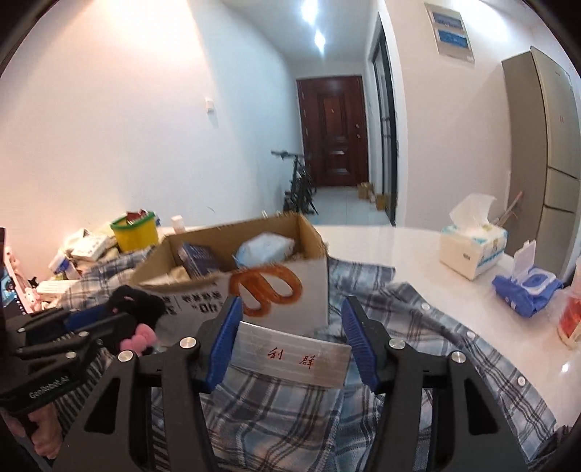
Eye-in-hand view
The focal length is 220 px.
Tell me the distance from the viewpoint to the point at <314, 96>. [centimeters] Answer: about 341.1 centimeters
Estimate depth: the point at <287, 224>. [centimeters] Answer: about 31.3 centimeters
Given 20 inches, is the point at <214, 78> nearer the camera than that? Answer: no
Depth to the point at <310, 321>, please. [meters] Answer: about 0.219 meters
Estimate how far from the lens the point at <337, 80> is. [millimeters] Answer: about 3169 millimeters
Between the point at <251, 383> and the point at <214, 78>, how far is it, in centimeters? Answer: about 167.7 centimeters
